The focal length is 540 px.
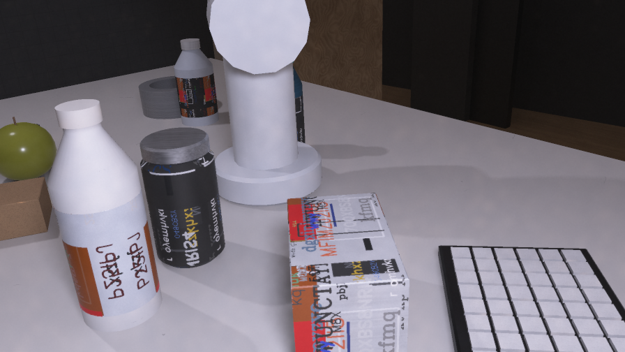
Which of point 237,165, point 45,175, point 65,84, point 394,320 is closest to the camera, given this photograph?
point 394,320

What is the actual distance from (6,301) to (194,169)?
0.659 feet

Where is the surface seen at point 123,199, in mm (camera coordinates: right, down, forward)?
(-139, 17, 398)

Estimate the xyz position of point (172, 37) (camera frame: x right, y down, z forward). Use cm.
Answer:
(-33.6, -33.2, 130.5)

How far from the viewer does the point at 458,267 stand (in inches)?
18.13

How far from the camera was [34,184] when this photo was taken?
0.603m

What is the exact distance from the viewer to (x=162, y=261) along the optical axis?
510mm

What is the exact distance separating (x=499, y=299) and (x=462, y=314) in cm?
3.5

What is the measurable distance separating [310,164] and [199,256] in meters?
0.189

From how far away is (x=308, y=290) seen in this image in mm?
344

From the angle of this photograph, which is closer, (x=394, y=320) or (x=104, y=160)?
(x=394, y=320)

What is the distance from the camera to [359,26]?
6.775 feet

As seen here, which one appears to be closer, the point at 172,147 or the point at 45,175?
the point at 172,147

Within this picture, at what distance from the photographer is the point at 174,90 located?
919 millimetres

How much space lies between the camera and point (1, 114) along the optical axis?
3.286 ft

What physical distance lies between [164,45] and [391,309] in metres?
1.101

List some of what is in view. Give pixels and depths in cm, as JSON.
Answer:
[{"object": "jar", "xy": [183, 196], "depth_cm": 47.3}, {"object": "bottle", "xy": [102, 222], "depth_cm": 39.3}, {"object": "box", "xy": [346, 276], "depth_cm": 35.1}]

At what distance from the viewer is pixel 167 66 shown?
51.84 inches
